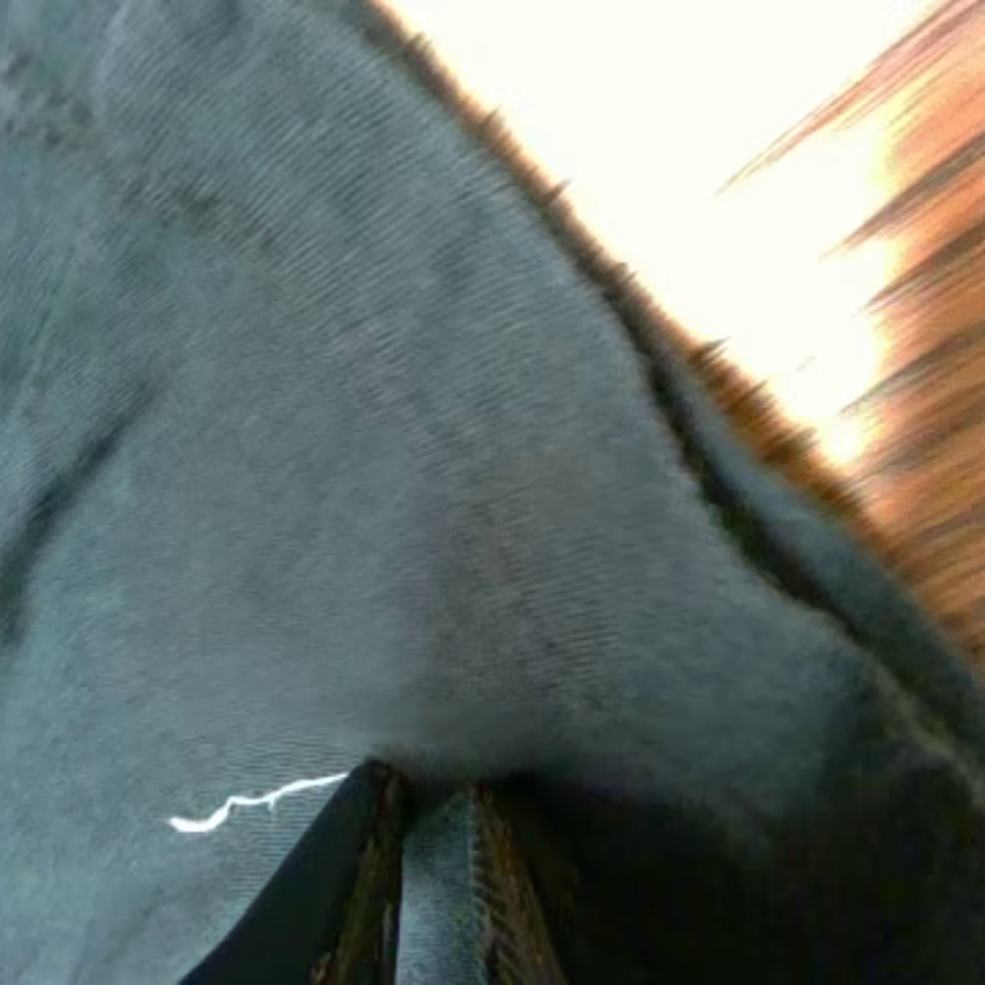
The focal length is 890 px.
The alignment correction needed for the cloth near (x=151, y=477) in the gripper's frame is 0.030 m left and 0.034 m up.
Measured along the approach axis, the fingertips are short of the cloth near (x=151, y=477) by 0.012 m.
